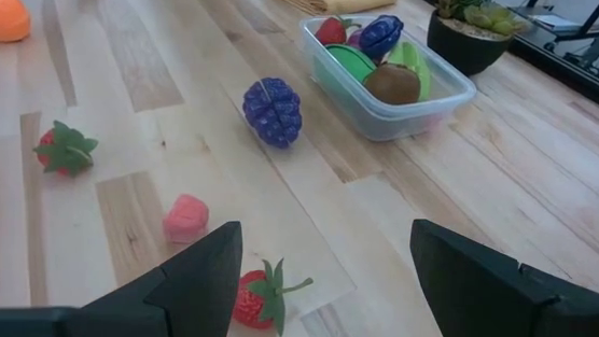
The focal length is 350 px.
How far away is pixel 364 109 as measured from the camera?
301 mm

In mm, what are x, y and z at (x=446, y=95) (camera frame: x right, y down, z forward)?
(149, -74, 357)

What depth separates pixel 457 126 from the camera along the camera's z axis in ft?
1.244

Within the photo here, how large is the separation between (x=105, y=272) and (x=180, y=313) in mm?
182

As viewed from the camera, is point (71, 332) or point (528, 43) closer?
point (71, 332)

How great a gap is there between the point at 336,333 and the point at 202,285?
0.160 meters

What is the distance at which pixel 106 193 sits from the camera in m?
0.251

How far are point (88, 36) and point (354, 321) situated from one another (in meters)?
0.411

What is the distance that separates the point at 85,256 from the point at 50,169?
0.072 meters

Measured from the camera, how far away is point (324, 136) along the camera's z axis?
0.334m

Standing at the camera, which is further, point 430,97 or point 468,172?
point 430,97

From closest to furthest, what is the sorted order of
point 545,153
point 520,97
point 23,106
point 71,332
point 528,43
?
point 71,332 → point 23,106 → point 545,153 → point 520,97 → point 528,43

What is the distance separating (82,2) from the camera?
0.452m

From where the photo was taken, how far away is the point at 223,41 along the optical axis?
1.420 ft

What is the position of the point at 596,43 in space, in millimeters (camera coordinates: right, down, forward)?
(2284, -961, 2720)

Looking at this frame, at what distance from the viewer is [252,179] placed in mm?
282

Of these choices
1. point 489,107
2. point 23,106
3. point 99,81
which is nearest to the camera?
point 23,106

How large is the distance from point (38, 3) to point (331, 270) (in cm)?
48.6

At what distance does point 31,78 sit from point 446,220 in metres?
0.398

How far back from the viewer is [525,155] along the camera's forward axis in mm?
360

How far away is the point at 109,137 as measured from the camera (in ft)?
0.952

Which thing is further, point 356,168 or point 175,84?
point 175,84

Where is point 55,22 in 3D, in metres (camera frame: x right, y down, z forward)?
(-0.288, -0.173, 0.408)
